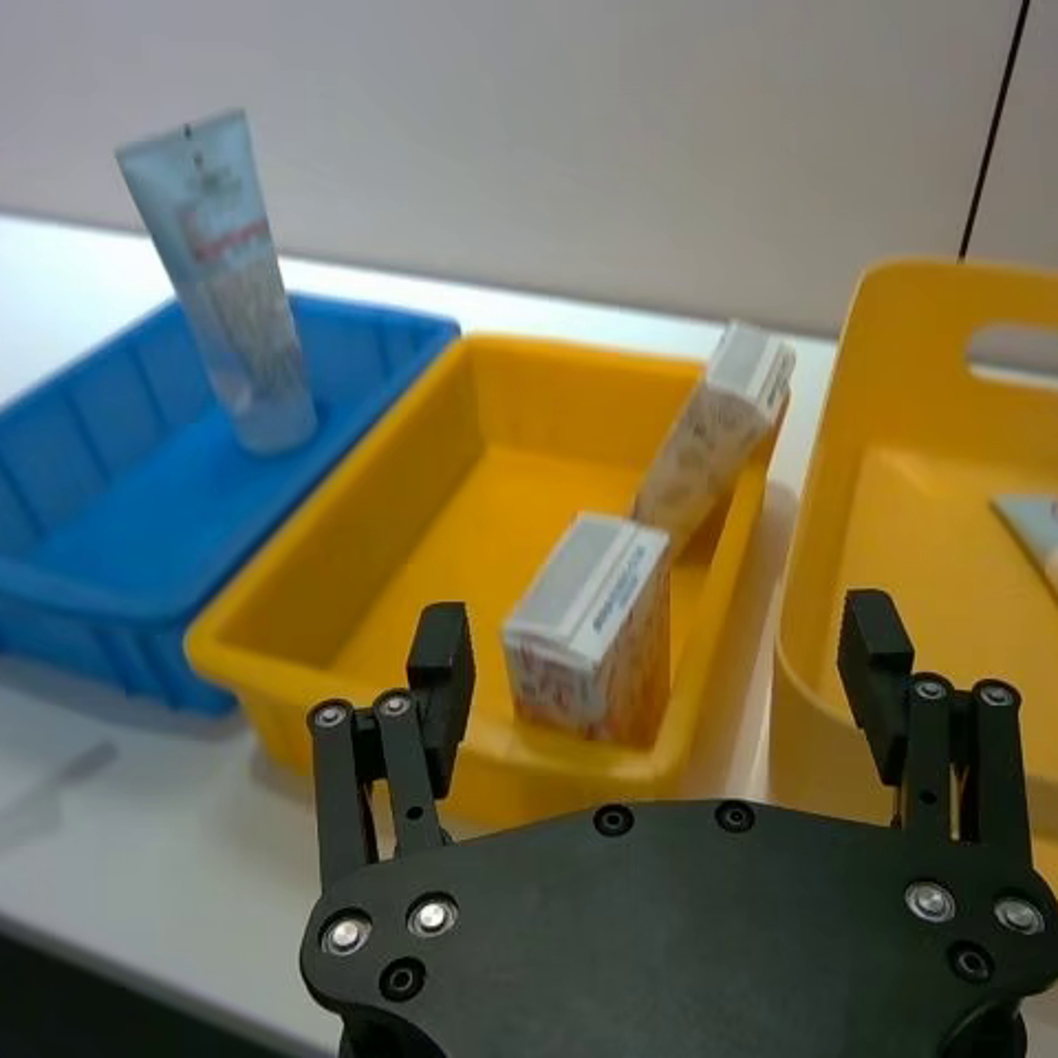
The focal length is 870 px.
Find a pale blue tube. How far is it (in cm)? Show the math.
Position in the image: (190, 177)
Opposite edges: (179, 130), (288, 449)
Apparent size = √((288 - 179)² + (449 - 130)²) = 337 px
Actual size ≈ 15.6 cm
Distance = focal length · actual size / apparent size = 870 · 15.6 / 337 = 40.3 cm
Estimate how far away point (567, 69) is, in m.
0.51
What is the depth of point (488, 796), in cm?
29.1
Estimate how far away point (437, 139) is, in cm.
56.8
